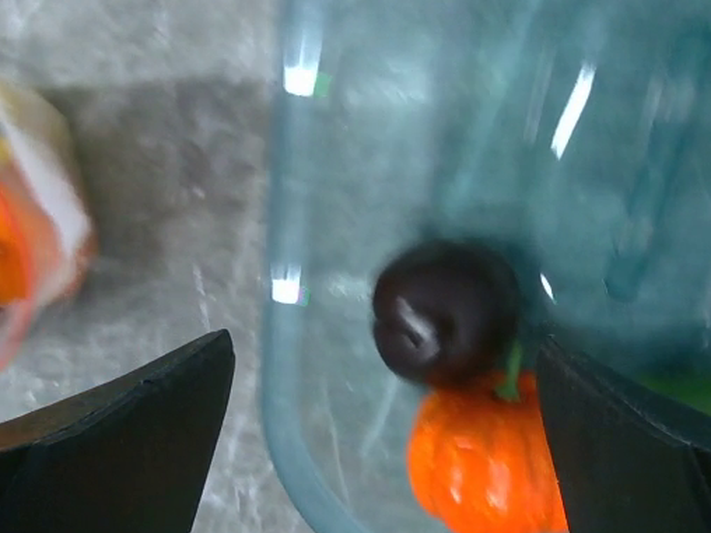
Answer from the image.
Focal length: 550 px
Question: Next: the spot at pixel (497, 307) or the spot at pixel (272, 288), which is closer to the camera?
Answer: spot at pixel (497, 307)

Question: Find the depth of the spot at pixel (546, 258). Report lengths in centimeters. Round it. Number only.
Answer: 24

Question: Which is further off, the spot at pixel (676, 56) or the spot at pixel (206, 114)?
Answer: spot at pixel (206, 114)

Question: Does the spot at pixel (228, 259) appear closer to the camera than the spot at pixel (52, 424) in this picture? True or false?
Answer: False.

